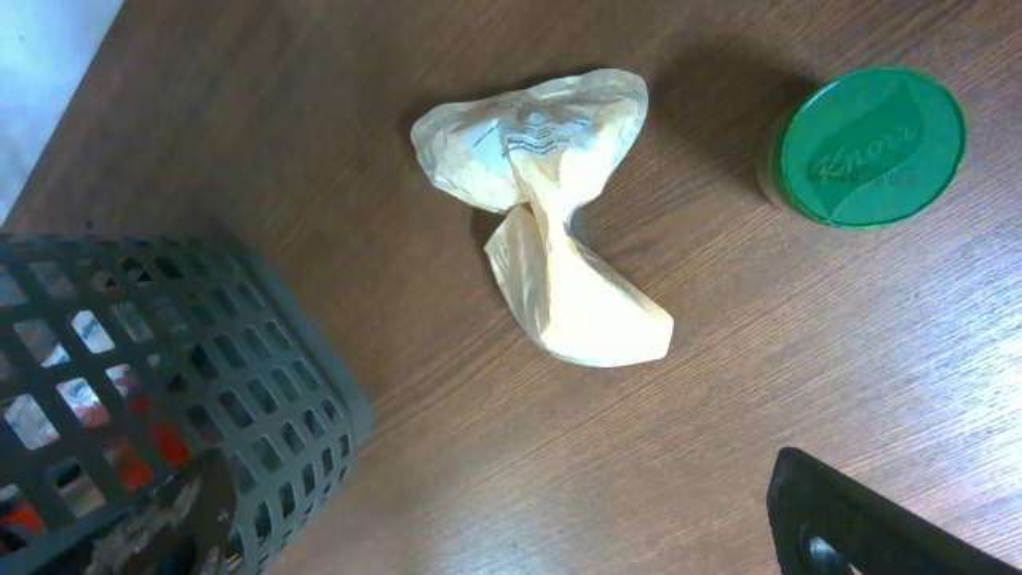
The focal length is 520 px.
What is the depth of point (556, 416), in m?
0.376
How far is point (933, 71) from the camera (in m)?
0.268
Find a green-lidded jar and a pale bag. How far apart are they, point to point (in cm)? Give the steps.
Green-lidded jar: pixel (867, 146), depth ≈ 21.4 cm
Pale bag: pixel (522, 150), depth ≈ 27.0 cm
Gap in the image plane ≈ 14.3 cm
Depth gap = 27.0 − 21.4 = 5.6 cm
Distance = √(gap in the image plane² + depth gap²) = √(14.3² + 5.6²) = 15.4 cm
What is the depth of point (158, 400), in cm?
27.7
